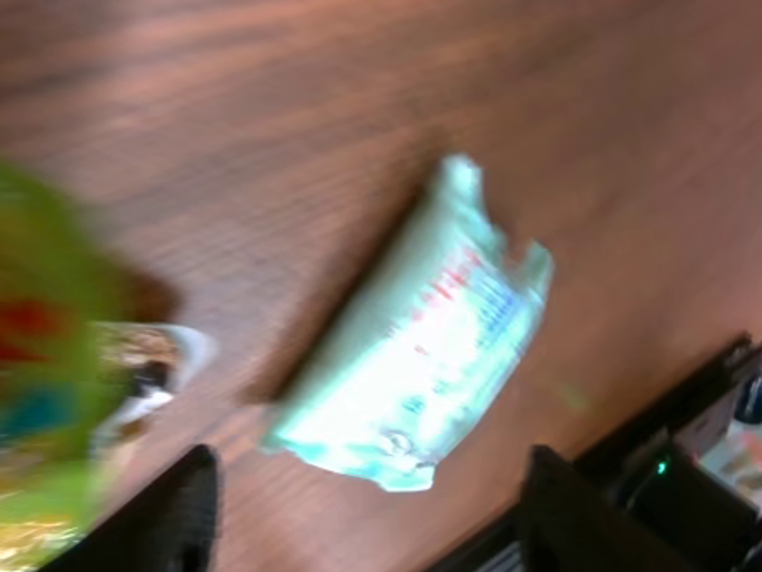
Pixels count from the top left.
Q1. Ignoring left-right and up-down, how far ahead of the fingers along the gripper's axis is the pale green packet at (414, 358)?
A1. About 8.9 cm along the axis.

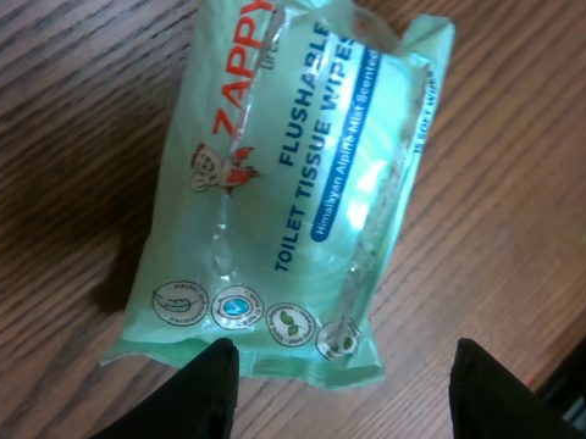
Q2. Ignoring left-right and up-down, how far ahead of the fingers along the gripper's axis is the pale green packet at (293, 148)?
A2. About 2.0 cm along the axis.

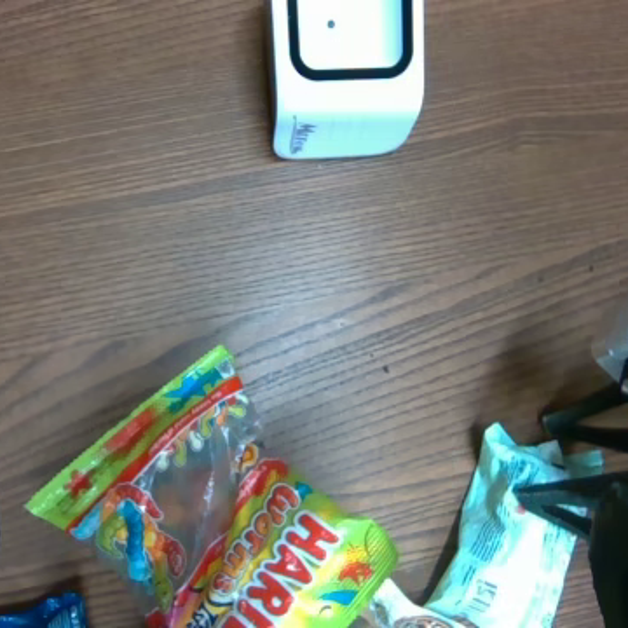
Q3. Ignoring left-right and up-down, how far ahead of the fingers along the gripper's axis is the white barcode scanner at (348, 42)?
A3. About 28.8 cm along the axis.

